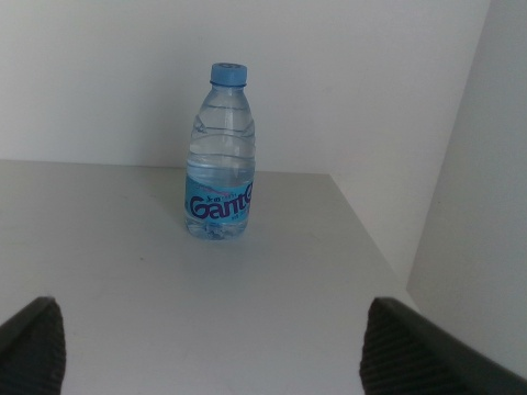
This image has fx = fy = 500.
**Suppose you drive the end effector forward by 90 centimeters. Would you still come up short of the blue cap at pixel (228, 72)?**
No

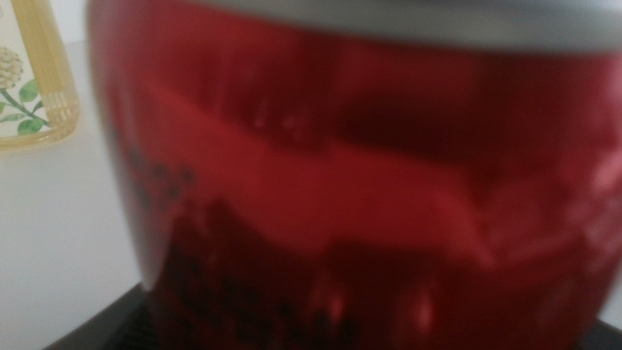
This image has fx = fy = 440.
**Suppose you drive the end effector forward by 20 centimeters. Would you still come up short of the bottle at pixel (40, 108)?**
No

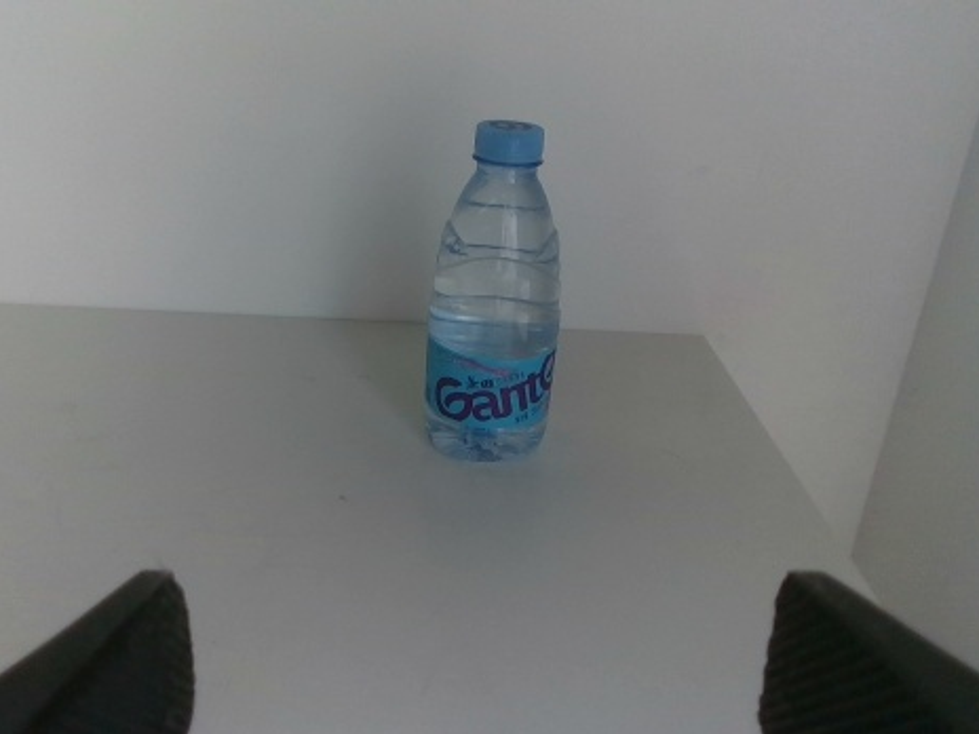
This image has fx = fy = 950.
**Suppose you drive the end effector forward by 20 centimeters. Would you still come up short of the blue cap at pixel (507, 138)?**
Yes

